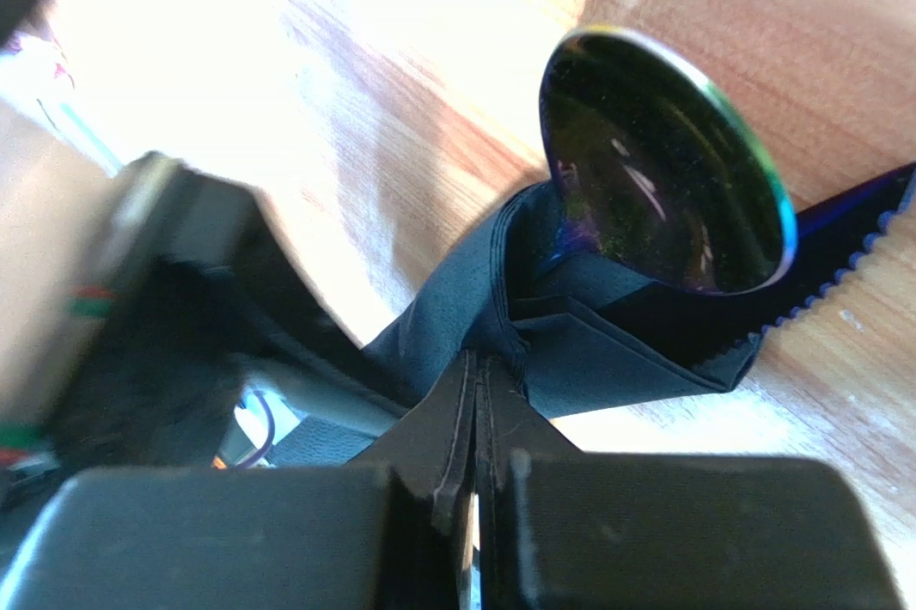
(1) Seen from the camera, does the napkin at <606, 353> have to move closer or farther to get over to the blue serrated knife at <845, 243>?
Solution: closer
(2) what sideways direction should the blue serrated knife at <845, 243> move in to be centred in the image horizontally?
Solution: left
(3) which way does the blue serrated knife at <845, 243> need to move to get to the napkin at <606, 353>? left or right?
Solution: left
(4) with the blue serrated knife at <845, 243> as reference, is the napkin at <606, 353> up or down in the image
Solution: down
